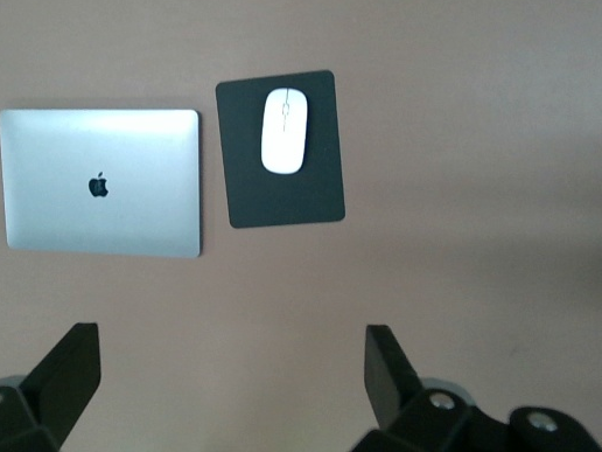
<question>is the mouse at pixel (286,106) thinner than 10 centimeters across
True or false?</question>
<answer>true</answer>
